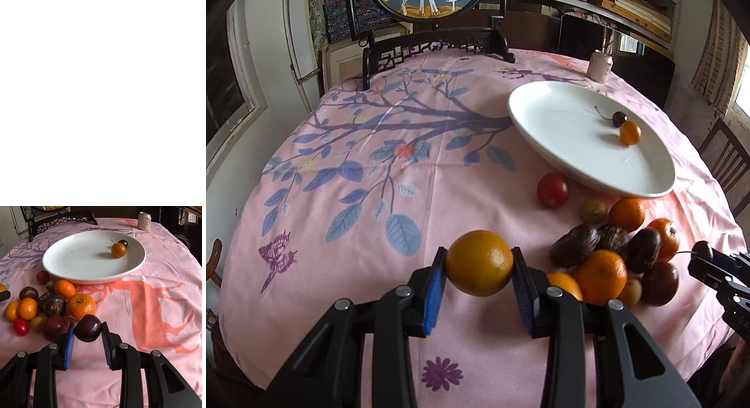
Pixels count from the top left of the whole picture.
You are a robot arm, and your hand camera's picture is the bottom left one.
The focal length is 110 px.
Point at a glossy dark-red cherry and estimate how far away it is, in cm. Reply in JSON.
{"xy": [88, 328], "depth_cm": 10.7}
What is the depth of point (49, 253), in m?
0.266
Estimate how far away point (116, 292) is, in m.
0.195
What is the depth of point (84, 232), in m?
0.325
